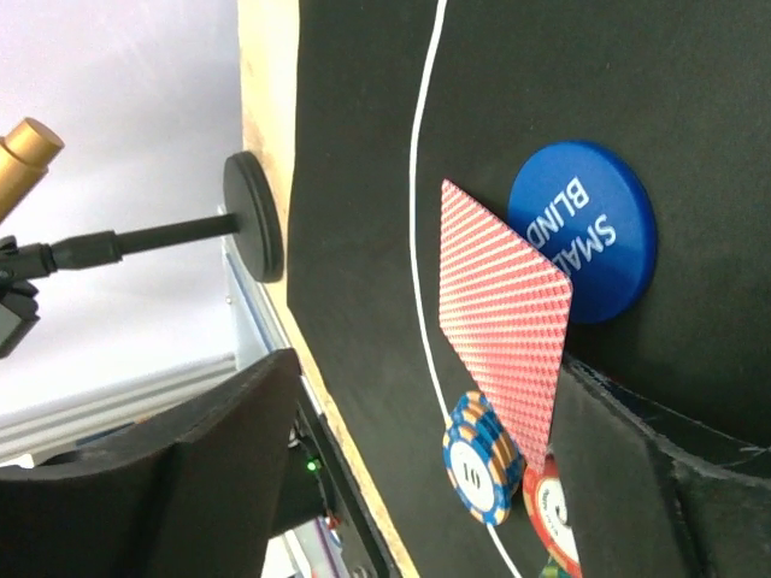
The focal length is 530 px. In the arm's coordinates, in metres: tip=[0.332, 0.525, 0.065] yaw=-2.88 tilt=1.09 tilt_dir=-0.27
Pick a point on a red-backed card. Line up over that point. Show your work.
Red-backed card: at (504, 288)
Where the gripper would land: (502, 362)
Error right in the picture ≈ 0.000 m
Error up in the picture ≈ 0.025 m
Picture right, in the arm's axes = (cos(yaw), sin(yaw)) = (cos(-2.88), sin(-2.88)) = (-0.966, -0.259)
Picture up, in the arm's axes = (-sin(yaw), cos(yaw)) = (0.259, -0.966)
Move = error right * picture right + error up * picture up = 0.000 * (-0.966, -0.259) + 0.025 * (0.259, -0.966) = (0.006, -0.024) m
Goal = tip + move = (0.332, 0.525) + (0.006, -0.024) = (0.338, 0.501) m
Distance to move = sqrt(0.006^2 + (-0.024)^2) = 0.025 m
Lined up to begin with (within 0.02 m)? 0.025 >= 0.02, so no
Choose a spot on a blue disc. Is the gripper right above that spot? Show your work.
Blue disc: at (581, 213)
Where the gripper would land: (502, 362)
Error right in the picture ≈ 0.020 m
Error up in the picture ≈ 0.050 m
Picture right, in the arm's axes = (cos(yaw), sin(yaw)) = (cos(-2.88), sin(-2.88)) = (-0.966, -0.259)
Picture up, in the arm's axes = (-sin(yaw), cos(yaw)) = (0.259, -0.966)
Move = error right * picture right + error up * picture up = 0.020 * (-0.966, -0.259) + 0.050 * (0.259, -0.966) = (-0.006, -0.053) m
Goal = tip + move = (0.332, 0.525) + (-0.006, -0.053) = (0.326, 0.472) m
Distance to move = sqrt((-0.006)^2 + (-0.053)^2) = 0.053 m
Lined up (within 0.02 m)? 0.053 >= 0.02, so no
